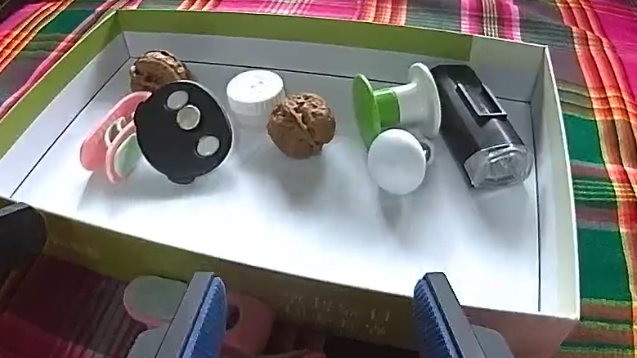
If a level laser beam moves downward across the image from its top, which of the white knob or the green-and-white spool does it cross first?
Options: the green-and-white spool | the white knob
the green-and-white spool
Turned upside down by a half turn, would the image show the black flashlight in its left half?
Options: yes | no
yes
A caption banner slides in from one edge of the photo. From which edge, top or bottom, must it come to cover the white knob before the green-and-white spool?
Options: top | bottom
bottom
